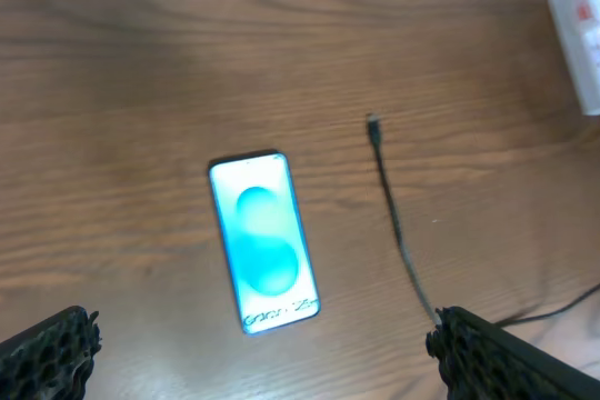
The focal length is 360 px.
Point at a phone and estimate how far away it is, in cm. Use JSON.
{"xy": [250, 177], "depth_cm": 33.9}
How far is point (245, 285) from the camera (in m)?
0.325
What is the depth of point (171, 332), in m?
0.313
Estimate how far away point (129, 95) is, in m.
0.331
